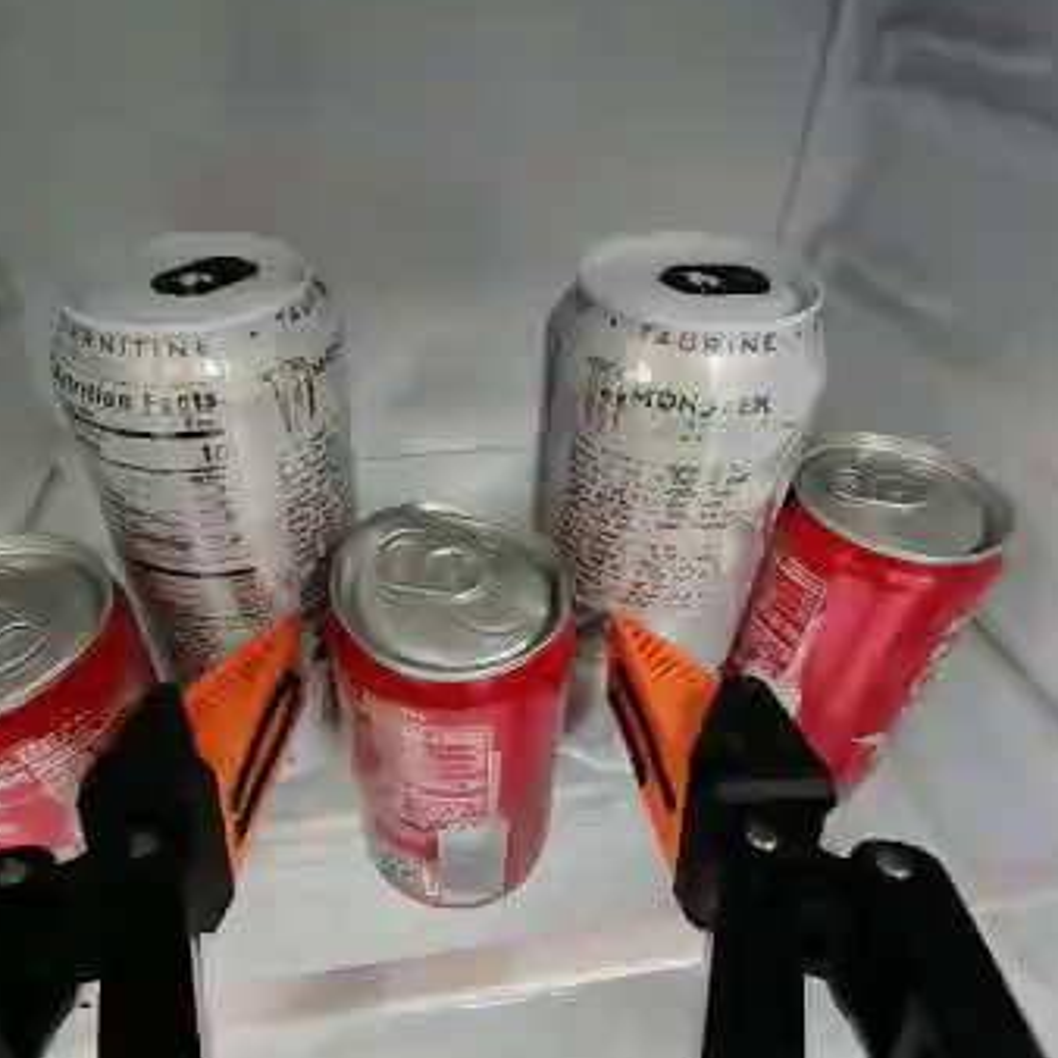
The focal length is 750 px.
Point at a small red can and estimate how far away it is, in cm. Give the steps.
Pixel: (455, 746)
Edge pixels: (340, 699), (562, 715)
Span in the image = √((562 − 340)² + (715 − 699)²) = 223 px
Physical span ≈ 5.0 cm
Distance = focal length × physical span / span in the image = 750 × 5.0 / 223 = 16.8 cm
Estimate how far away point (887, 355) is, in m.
0.325
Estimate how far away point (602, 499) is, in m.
0.170
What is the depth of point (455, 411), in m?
0.419
